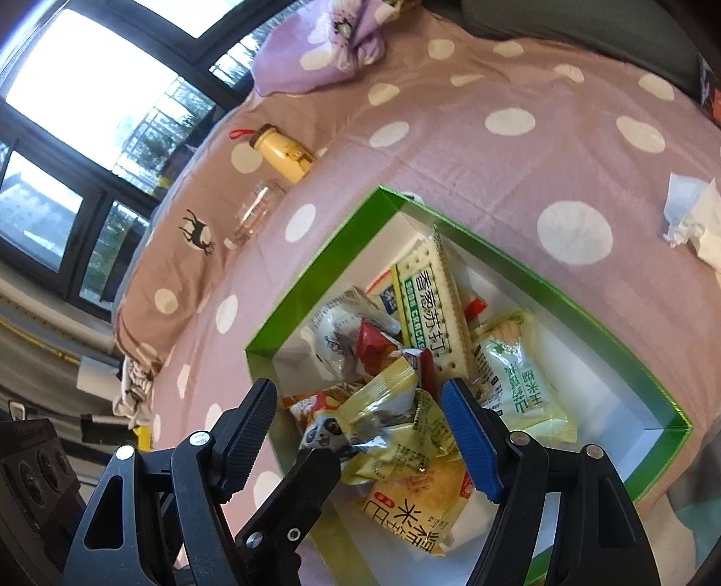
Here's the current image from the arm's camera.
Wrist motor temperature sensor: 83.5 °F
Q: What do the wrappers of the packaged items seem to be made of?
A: They seem to be made of thin, shiny plastic.
Q: What is the depth value of the soda cracker pack at (432, 305)? A rough figure will do.
A: It's roughly 18 cm from the lens.
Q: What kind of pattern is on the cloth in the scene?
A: Pale polka dots on pink
Q: Which one is closer to the lens, the spot at (259, 386) or the spot at (480, 373), in this image?
A: The spot at (259, 386) is in front.
Q: How much is the distance from the spot at (526, 105) to the soda cracker pack at (432, 305)? A rough figure will do.
A: Close to 32 cm.
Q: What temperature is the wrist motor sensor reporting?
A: The wrist motor sensor is reporting 83.5 °F.
Q: Checking: how far is the spot at (440, 322) from my camera right now? A rough figure will do.
A: I'd estimate 17 cm.
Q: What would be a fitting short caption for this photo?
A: Robot gripper above packaged snacks
